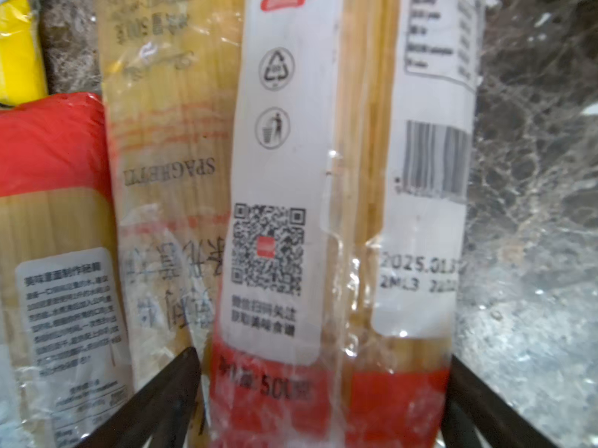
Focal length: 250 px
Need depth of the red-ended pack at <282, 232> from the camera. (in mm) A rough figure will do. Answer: roughly 71 millimeters
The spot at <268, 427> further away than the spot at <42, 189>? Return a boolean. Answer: false
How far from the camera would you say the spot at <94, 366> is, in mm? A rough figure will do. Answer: roughly 122 millimeters
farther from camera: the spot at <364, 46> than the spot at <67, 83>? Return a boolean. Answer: false
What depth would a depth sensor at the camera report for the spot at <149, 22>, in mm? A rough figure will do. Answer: roughly 104 millimeters
